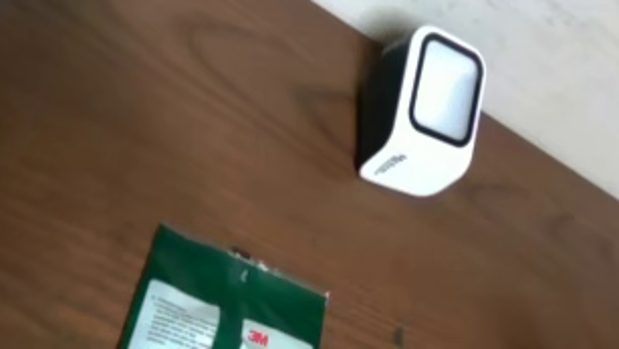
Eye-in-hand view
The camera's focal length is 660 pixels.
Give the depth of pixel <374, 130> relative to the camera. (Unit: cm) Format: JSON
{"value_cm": 55.5}
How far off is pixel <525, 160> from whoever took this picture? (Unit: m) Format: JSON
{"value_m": 0.719}
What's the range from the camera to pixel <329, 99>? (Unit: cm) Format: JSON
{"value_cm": 57.6}
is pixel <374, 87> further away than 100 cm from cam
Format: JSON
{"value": false}
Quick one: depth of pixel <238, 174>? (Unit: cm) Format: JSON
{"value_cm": 49.3}
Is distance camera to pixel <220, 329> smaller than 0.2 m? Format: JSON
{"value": false}
